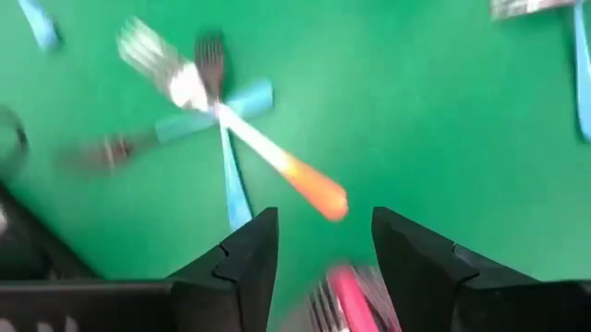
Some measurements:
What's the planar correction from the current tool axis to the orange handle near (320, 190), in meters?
right by 0.006, then down by 0.037

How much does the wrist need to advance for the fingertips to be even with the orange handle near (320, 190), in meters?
0.110

